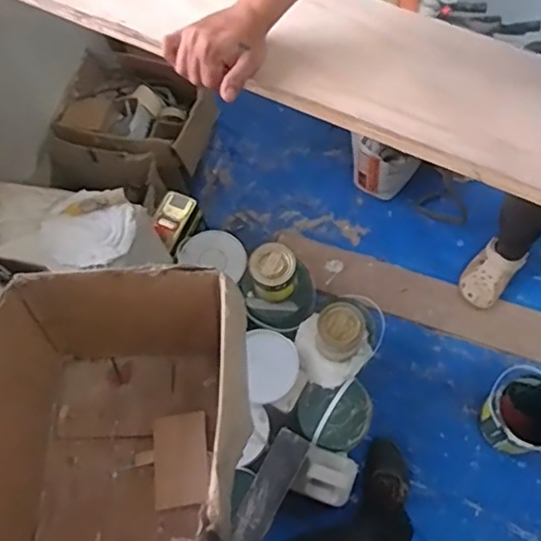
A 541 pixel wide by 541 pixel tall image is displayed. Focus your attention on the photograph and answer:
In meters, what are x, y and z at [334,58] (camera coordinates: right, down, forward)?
(0.087, -0.283, 0.798)

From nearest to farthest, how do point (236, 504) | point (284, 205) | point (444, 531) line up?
point (236, 504) → point (444, 531) → point (284, 205)

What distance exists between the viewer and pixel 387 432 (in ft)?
5.24

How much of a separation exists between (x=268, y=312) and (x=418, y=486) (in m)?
0.61

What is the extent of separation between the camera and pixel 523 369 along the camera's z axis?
1395 mm

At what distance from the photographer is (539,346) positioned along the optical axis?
156.3 cm

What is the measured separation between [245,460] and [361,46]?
880 millimetres

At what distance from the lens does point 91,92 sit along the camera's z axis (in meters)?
1.72

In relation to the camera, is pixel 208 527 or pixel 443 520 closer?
pixel 208 527

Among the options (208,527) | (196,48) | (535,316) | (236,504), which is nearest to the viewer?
(208,527)

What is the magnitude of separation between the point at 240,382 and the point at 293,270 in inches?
23.55

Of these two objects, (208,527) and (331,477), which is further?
(331,477)

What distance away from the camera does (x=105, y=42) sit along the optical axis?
1690 mm

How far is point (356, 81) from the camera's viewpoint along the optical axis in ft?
2.56

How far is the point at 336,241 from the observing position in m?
1.74

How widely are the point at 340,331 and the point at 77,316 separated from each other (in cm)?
58.5

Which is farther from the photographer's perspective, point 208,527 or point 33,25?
point 33,25

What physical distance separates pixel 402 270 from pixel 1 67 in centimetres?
109.9

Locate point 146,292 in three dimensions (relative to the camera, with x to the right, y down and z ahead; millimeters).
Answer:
(-170, 31, 827)

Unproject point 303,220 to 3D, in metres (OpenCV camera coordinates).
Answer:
(0.100, -0.146, 1.754)

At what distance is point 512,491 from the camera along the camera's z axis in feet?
4.62

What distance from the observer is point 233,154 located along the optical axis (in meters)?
1.84

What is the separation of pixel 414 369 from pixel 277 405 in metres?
0.47
